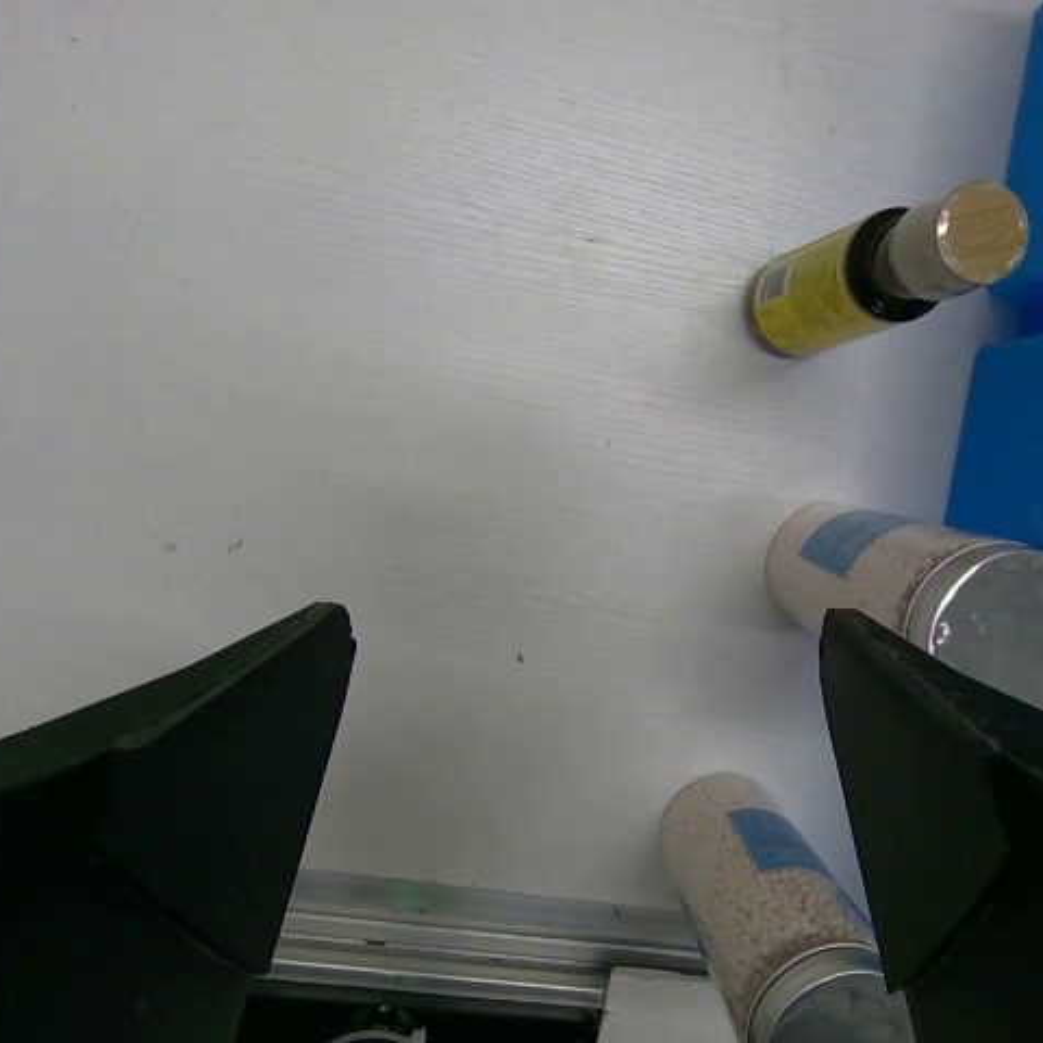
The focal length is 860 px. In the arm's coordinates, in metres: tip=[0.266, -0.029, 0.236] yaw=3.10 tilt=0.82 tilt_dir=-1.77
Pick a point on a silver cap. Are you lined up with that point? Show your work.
Silver cap: pixel (1007, 613)
Spot straight below the gripper: (513, 527)
Gap right in the picture: about 0.135 m
Gap up in the picture: about -0.014 m
Picture right, in the arm's axes = (cos(yaw), sin(yaw)) = (cos(3.10), sin(3.10)) = (-0.999, 0.042)
Picture up, in the arm's axes = (-sin(yaw), cos(yaw)) = (-0.042, -0.999)
Move = gap right * picture right + gap up * picture up = 0.135 * (-0.999, 0.042) + (-0.014) * (-0.042, -0.999) = (-0.134, 0.020) m
New position = tip + move = (0.266, -0.029) + (-0.134, 0.020) = (0.132, -0.009) m
Distance to move = sqrt((-0.134)^2 + 0.020^2) = 0.135 m
Lined up (within 0.02 m)? 0.135 >= 0.02, so no
